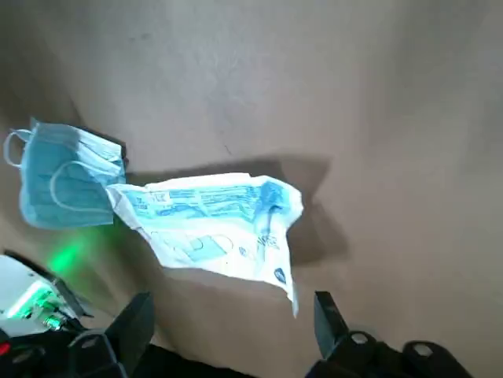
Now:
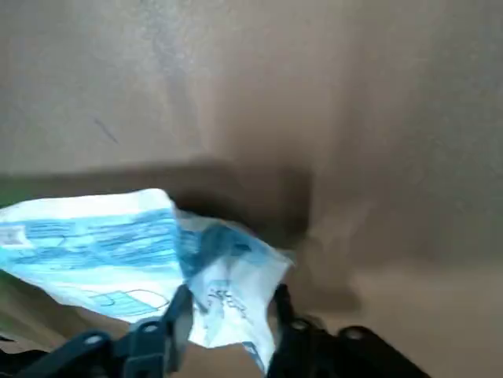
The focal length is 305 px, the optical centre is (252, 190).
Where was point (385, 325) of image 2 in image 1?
[364, 265]
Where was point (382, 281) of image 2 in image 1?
[356, 229]
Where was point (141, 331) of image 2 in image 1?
on the gripper
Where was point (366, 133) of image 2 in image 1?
[337, 147]
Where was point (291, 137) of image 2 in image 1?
[307, 148]
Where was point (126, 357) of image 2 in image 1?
on the gripper
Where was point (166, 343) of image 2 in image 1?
on the gripper
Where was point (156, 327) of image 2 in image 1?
on the gripper
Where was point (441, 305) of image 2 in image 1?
[390, 245]
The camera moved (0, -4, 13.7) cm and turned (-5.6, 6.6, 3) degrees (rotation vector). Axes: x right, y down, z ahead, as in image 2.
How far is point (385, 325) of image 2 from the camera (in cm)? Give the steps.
Match in image 1: (364, 265)
Lens distortion: small
With the camera's turn undone = (364, 265) rotated by (5.6, -6.6, -3) degrees = (327, 227)
Disparity in y = 227 − 325 = -98 px
Pixels from centre = 227 − 190 = 37 px
Depth = (focal length × move down − pixels from centre × move ahead) ÷ disparity = (305 × (-4) − 37 × 13.7) ÷ (-98) = (-1220 − 506.9) ÷ (-98) = -1726.9 ÷ (-98) = 17.6 cm
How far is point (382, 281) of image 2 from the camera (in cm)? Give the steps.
Match in image 1: (356, 229)
Lens distortion: small
With the camera's turn undone = (356, 229) rotated by (5.6, -6.6, -3) degrees = (319, 194)
Disparity in y = 194 − 281 = -87 px
Pixels from centre = 194 − 190 = 4 px
Depth = (focal length × move down − pixels from centre × move ahead) ÷ disparity = (305 × (-4) − 4 × 13.7) ÷ (-87) = (-1220 − 54.8) ÷ (-87) = -1274.8 ÷ (-87) = 14.7 cm
